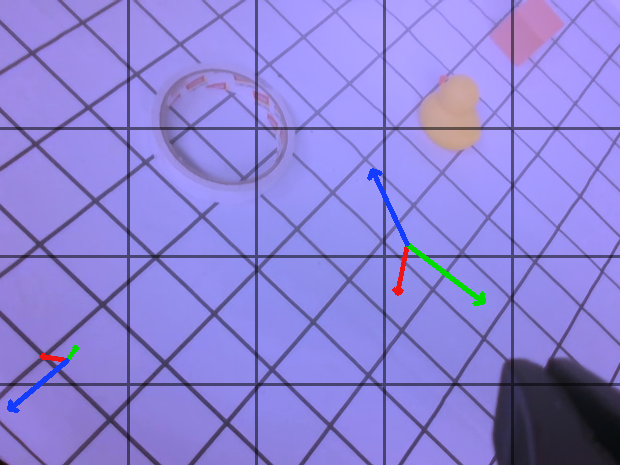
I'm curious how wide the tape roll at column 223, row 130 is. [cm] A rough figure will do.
The tape roll at column 223, row 130: about 9cm.
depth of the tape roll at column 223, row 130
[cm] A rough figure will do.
Its depth is about 39cm.
